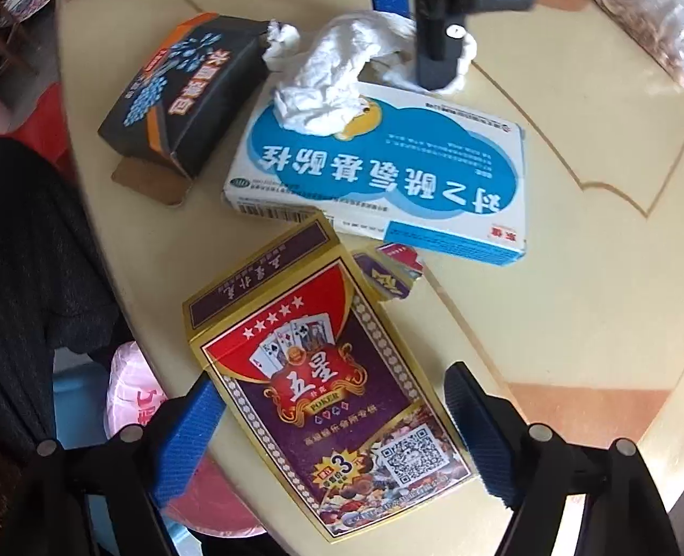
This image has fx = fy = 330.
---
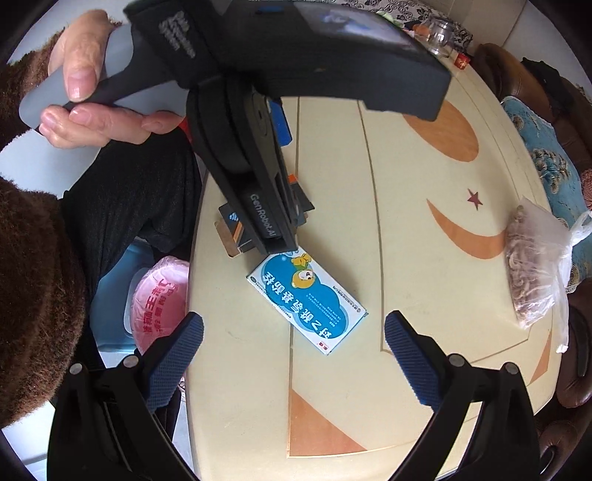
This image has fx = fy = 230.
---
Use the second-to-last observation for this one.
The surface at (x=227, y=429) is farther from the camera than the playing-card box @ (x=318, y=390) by 1.0 in.
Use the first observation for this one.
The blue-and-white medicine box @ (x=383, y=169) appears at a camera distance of 4.2 in.
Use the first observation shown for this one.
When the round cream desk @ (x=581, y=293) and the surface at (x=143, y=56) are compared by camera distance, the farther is the surface at (x=143, y=56).
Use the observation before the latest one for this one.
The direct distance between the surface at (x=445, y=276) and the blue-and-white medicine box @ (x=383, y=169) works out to 1.9 in.
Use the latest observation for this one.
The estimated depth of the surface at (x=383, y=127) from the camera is 11.9 in.
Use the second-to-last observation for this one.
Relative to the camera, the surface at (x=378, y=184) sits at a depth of 4.2 in.
